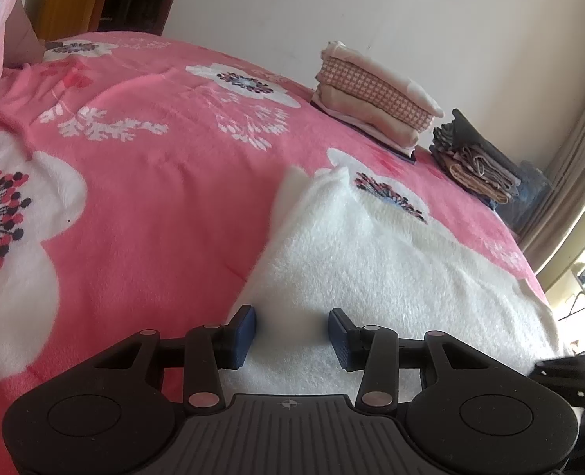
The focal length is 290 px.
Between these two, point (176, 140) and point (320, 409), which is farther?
point (176, 140)

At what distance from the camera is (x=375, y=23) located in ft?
3.936

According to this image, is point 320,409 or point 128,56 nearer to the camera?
point 320,409

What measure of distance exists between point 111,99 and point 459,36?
5.493 feet

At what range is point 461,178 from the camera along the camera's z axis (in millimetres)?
693

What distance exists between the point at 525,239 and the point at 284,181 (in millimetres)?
1744

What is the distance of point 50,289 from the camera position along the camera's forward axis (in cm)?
12.4

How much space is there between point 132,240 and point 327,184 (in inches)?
6.12

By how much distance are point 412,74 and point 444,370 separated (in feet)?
5.482

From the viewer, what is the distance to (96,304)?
132 mm

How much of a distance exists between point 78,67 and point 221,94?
274 mm

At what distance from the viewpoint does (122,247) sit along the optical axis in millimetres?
166

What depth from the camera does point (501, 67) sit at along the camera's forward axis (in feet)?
3.715

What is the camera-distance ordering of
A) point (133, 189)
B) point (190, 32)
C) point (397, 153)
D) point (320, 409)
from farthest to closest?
point (190, 32) > point (397, 153) > point (133, 189) > point (320, 409)

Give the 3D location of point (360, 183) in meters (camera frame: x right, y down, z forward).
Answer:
(0.093, -0.074, 0.391)

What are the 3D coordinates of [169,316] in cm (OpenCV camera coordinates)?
(-6.8, 4.3, 14.8)

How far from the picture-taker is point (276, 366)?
12.4 cm

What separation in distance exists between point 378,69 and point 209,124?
1.389 ft

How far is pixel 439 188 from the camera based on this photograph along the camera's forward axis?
0.586m

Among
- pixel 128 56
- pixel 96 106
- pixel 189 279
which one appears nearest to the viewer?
pixel 189 279

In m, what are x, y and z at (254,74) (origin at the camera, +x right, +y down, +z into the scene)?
(-0.096, -0.422, 0.672)

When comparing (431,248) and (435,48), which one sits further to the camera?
(435,48)

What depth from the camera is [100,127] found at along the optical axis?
0.247 m
